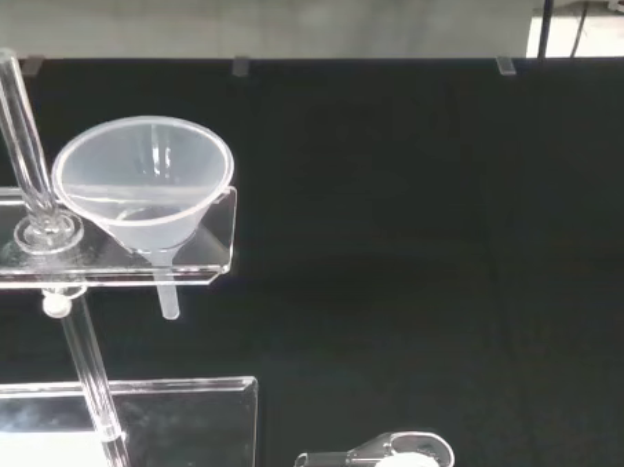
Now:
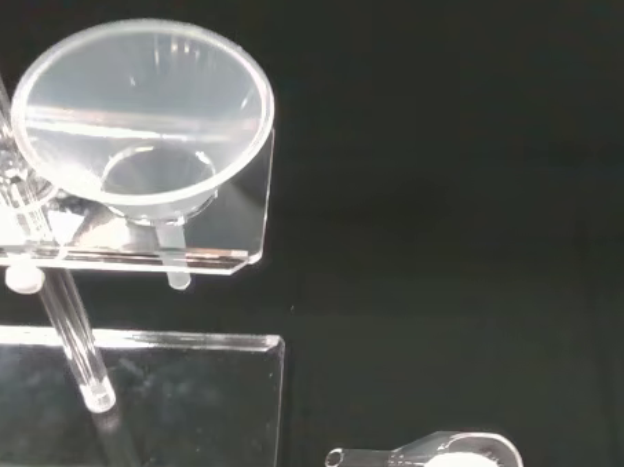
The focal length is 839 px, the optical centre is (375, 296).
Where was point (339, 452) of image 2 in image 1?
[305, 456]
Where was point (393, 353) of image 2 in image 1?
[347, 384]
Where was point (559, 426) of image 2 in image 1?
[485, 430]
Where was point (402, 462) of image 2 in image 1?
[356, 459]
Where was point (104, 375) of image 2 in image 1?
[111, 409]
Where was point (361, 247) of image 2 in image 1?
[319, 308]
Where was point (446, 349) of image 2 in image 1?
[391, 379]
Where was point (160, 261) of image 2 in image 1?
[153, 277]
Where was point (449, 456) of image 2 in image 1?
[396, 456]
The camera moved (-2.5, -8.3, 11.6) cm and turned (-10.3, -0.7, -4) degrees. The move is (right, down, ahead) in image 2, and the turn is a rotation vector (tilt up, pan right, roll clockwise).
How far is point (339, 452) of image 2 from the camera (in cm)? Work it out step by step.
Same point in image 1: (305, 456)
Lens distortion: small
Corrected for the turn = (305, 456) rotated by (10.3, 0.7, 4) degrees = (311, 299)
Shift in y = 299 − 452 = -153 px
Pixels from centre = 299 − 296 = 3 px
Depth = (focal length × move down − pixels from centre × move ahead) ÷ shift = (839 × (-8.3) − 3 × 11.6) ÷ (-153) = (-6963.7 − 34.8) ÷ (-153) = -6998.5 ÷ (-153) = 45.7 cm
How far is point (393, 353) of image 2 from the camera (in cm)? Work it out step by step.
Same point in image 1: (347, 384)
Lens distortion: small
Corrected for the turn = (347, 384) rotated by (10.3, 0.7, 4) degrees = (357, 231)
Shift in y = 231 − 353 = -122 px
Pixels from centre = 231 − 296 = -65 px
Depth = (focal length × move down − pixels from centre × move ahead) ÷ shift = (839 × (-8.3) − (-65) × 11.6) ÷ (-122) = (-6963.7 − (-754)) ÷ (-122) = -6209.7 ÷ (-122) = 50.9 cm
